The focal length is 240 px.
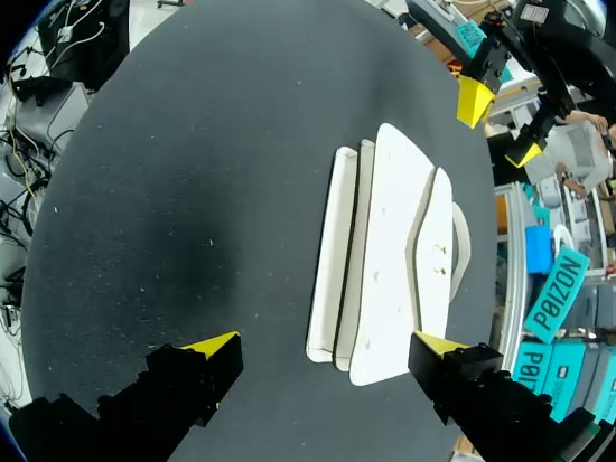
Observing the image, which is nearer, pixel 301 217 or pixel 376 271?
pixel 376 271

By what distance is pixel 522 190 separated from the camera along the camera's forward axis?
0.728m

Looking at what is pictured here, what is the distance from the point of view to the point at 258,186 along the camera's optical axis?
18.1 cm

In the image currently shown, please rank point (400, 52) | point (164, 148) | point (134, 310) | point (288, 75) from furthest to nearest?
point (400, 52) → point (288, 75) → point (164, 148) → point (134, 310)

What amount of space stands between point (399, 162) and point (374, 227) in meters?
0.065

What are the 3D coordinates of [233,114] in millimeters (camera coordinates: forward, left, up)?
(179, 65, 100)

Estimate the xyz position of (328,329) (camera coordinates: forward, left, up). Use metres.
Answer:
(0.186, -0.017, -0.082)

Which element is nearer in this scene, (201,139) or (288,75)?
(201,139)

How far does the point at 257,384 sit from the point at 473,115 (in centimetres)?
26.5

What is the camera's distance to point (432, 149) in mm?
313

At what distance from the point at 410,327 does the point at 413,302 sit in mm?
20

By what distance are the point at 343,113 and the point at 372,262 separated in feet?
0.568

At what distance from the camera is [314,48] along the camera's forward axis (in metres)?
0.237

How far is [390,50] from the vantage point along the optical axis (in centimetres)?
32.5

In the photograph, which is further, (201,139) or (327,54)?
(327,54)

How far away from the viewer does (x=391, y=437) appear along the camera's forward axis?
0.203 metres

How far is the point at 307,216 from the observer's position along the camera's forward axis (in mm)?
197

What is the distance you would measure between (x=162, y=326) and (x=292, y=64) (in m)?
0.276

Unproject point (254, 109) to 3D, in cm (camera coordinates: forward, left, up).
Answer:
(18.9, 4.9, 11.0)

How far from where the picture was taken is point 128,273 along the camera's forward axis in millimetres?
126

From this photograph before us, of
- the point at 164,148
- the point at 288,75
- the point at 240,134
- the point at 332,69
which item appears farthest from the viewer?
the point at 332,69

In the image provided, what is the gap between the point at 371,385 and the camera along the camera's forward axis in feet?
0.657

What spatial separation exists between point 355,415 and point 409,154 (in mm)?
261
